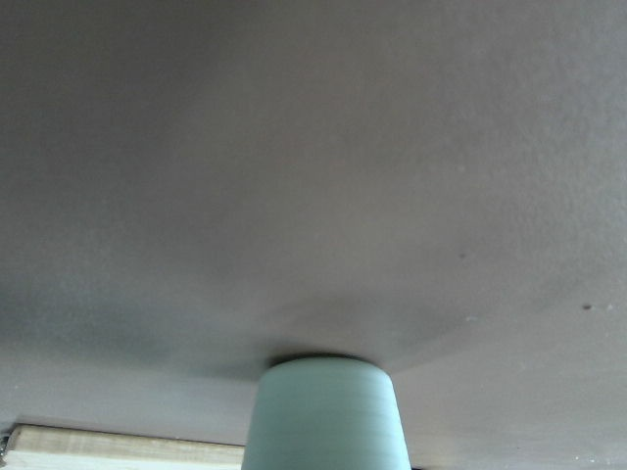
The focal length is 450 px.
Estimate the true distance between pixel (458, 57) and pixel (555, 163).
The 3D distance between pixel (458, 57) and pixel (555, 163) comes to 33 millimeters.
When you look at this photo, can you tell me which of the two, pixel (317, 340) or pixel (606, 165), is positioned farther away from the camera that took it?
Of pixel (317, 340) and pixel (606, 165), the more distant from the viewpoint is pixel (317, 340).
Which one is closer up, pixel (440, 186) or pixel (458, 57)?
Between pixel (440, 186) and pixel (458, 57), the one more in the foreground is pixel (458, 57).
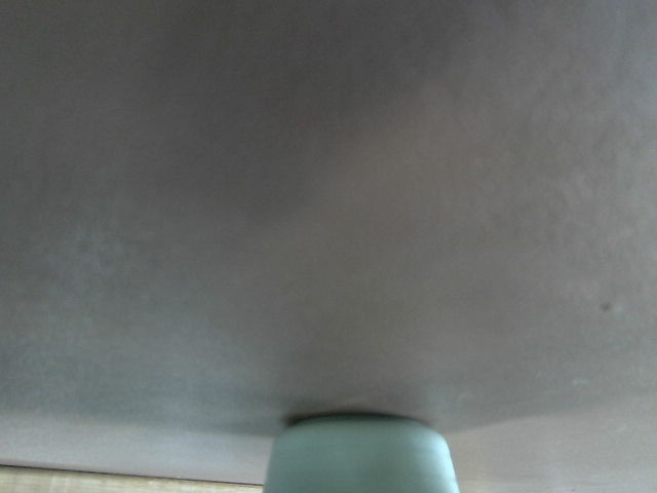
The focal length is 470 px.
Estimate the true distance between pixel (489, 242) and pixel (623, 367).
The 3D distance between pixel (489, 242) and pixel (623, 367) comes to 62 millimeters.
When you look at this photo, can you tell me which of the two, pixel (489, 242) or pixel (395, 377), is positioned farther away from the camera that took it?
Of pixel (489, 242) and pixel (395, 377), the more distant from the viewpoint is pixel (395, 377).
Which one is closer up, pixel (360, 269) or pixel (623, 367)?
Between pixel (360, 269) and pixel (623, 367), the one more in the foreground is pixel (360, 269).
